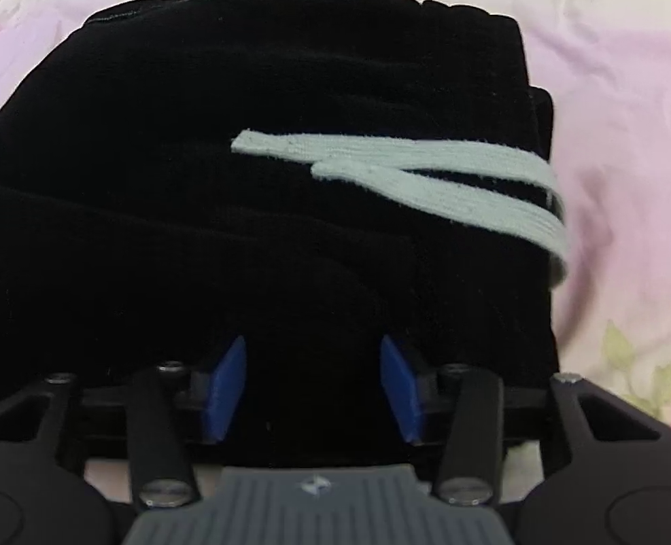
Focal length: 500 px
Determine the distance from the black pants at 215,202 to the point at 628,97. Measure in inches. 11.2
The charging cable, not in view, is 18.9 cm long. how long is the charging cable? The charging cable is 18.9 cm long.
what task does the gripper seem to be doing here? It seems to be folding or handling a piece of clothing.
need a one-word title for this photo Garment
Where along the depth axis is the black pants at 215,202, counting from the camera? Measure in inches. 6.9
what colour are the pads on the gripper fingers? Dark blue
